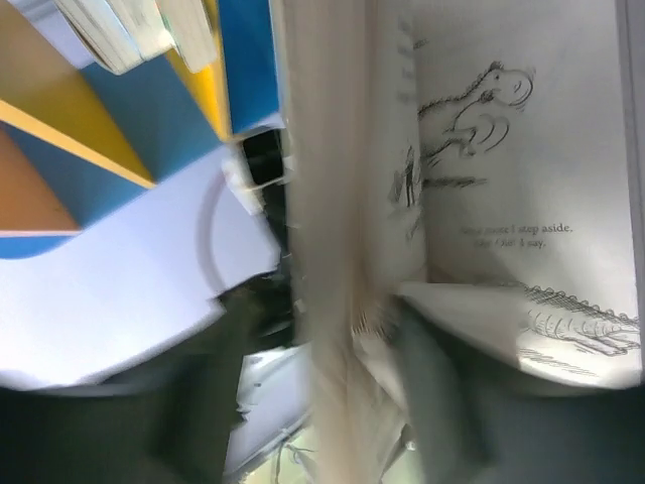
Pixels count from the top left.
[INFO] farther of point column 184, row 289 and point column 362, row 282: Point column 184, row 289
[INFO] point column 168, row 156 distance to camera: 60cm
[INFO] range point column 184, row 289 to point column 168, row 156: 35cm
[INFO] front-most of point column 394, row 375, point column 167, row 54: Point column 394, row 375
[INFO] point column 364, row 286 depth: 14cm
[INFO] point column 421, row 399 range from camera: 8cm
